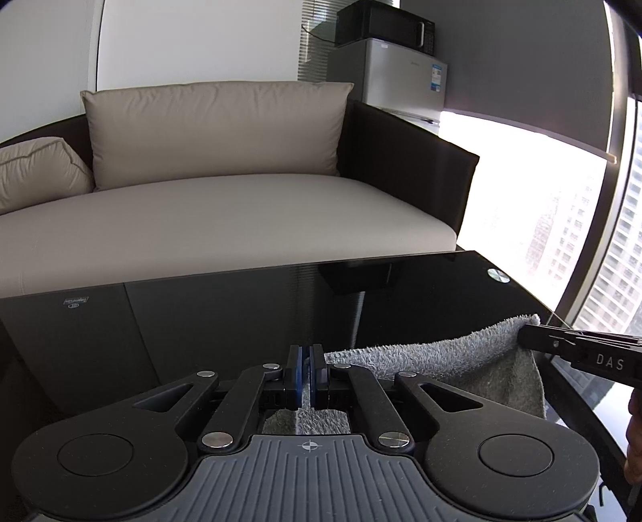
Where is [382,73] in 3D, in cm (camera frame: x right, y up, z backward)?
(31.8, 92.7, -107.3)

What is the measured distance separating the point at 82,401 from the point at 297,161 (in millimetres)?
995

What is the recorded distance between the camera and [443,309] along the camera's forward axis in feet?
1.00

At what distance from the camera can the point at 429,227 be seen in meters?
0.66

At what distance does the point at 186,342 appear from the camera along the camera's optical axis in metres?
0.24

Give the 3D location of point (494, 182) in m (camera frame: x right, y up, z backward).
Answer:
(0.815, 0.438, -1.091)

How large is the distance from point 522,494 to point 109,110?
1.16m

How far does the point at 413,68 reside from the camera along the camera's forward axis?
1.08 metres

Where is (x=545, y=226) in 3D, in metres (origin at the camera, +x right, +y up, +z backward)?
(0.916, 0.215, -0.884)

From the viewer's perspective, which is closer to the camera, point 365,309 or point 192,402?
point 192,402

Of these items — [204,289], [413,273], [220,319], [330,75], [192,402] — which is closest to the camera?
[192,402]

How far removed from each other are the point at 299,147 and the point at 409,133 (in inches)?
15.21

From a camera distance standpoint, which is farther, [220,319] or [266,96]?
[266,96]

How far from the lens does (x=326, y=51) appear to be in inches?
53.72

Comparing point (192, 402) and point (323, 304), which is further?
point (323, 304)

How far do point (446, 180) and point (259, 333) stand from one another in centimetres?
67.8

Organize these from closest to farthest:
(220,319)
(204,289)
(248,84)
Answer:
(220,319)
(204,289)
(248,84)

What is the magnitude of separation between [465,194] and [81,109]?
150.1cm

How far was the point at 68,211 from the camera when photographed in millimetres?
599

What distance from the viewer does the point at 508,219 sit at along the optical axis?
3.497 ft

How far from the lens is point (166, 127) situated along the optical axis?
80.0 cm

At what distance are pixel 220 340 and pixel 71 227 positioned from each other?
571 millimetres

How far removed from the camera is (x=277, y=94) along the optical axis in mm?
882
